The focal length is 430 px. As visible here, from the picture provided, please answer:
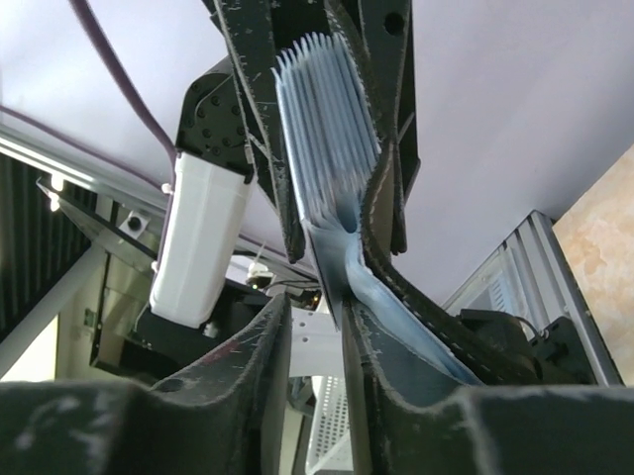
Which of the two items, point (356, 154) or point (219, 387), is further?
point (356, 154)

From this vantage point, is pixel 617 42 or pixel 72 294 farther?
pixel 72 294

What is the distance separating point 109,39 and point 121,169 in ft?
0.720

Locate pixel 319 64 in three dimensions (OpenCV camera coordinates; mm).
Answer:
(1, -48, 118)

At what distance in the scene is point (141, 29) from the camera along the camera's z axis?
0.584 m

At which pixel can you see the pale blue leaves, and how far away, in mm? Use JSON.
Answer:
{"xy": [325, 110], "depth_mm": 114}

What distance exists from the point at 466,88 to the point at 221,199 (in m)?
0.399

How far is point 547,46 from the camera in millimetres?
517

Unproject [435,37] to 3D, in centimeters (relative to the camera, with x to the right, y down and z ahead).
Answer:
(14.9, -25.3, 53.5)

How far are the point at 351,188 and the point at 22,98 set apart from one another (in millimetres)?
786

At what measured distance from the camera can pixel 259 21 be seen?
0.157 meters

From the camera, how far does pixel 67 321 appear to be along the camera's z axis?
181.78 inches

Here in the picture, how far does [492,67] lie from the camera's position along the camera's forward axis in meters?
0.544

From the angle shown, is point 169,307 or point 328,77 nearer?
point 328,77

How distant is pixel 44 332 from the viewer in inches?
159.94

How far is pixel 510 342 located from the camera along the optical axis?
39.8 cm

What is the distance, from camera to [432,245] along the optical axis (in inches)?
28.86

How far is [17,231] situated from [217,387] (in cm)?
395.9
